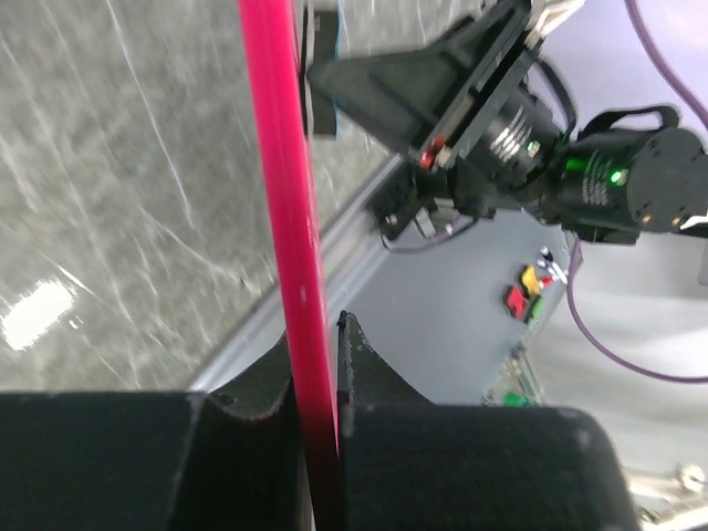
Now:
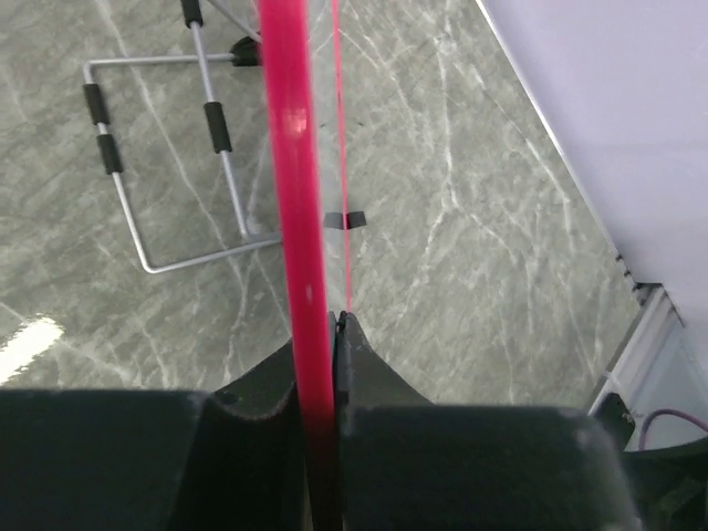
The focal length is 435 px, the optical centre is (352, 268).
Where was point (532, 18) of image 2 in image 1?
out of view
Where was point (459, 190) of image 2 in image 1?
out of view
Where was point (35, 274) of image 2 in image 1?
out of view
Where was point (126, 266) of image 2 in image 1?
out of view
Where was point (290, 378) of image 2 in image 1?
on the gripper
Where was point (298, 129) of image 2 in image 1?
moved
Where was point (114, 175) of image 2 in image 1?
out of view
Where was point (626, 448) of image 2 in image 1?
on the gripper
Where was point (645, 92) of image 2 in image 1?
out of view
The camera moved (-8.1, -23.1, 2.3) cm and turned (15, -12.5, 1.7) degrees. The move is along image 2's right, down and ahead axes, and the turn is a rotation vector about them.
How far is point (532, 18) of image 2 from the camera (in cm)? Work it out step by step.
Same point in image 1: out of view, so can't triangulate
Estimated depth ≈ 50.5 cm
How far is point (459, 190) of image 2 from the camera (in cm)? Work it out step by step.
Same point in image 1: out of view, so can't triangulate
Estimated depth ≈ 45.6 cm
